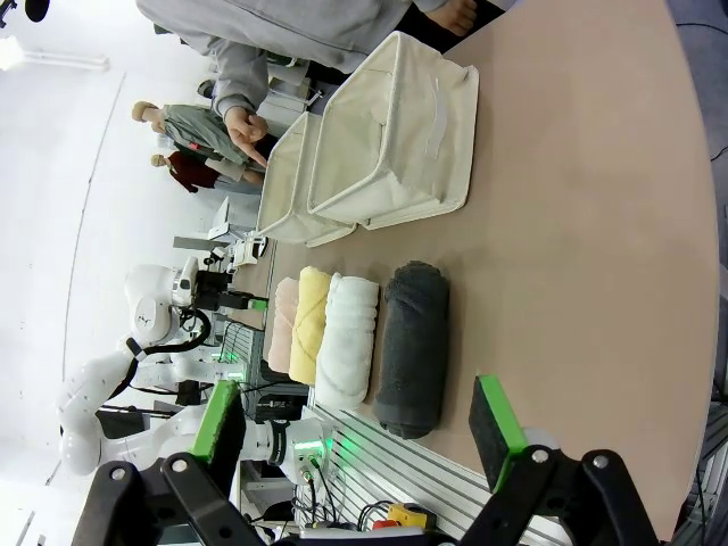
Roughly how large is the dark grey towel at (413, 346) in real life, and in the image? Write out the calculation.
Real size ≈ 21.5 cm
Opposite edges: (405, 438), (422, 263)
Apparent size = √((422 − 405)² + (438 − 263)²) = 176 px
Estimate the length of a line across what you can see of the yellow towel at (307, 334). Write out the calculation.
Real size ≈ 22.0 cm
Opposite edges: (301, 382), (316, 269)
Apparent size = √((316 − 301)² + (382 − 269)²) = 114 px
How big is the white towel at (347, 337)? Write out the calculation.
Real size ≈ 20.4 cm
Opposite edges: (337, 407), (356, 277)
Apparent size = √((356 − 337)² + (407 − 277)²) = 131 px
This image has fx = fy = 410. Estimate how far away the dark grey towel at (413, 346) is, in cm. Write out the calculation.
Distance = focal length × real size ÷ apparent size = 410 × 21.5 ÷ 176 = 50.1 cm
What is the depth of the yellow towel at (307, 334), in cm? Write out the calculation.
Distance = focal length × real size ÷ apparent size = 410 × 22.0 ÷ 114 = 79.1 cm
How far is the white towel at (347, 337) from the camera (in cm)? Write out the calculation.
Distance = focal length × real size ÷ apparent size = 410 × 20.4 ÷ 131 = 63.8 cm
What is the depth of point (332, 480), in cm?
101.8
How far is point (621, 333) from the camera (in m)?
0.300
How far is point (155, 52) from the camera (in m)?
4.111
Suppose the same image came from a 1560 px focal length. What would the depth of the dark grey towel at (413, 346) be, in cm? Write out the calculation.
Distance = focal length × real size ÷ apparent size = 1560 × 21.5 ÷ 176 = 190.6 cm
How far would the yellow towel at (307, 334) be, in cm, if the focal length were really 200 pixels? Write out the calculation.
Distance = focal length × real size ÷ apparent size = 200 × 22.0 ÷ 114 = 38.6 cm
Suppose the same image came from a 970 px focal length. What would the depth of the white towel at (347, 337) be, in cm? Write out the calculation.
Distance = focal length × real size ÷ apparent size = 970 × 20.4 ÷ 131 = 151.1 cm
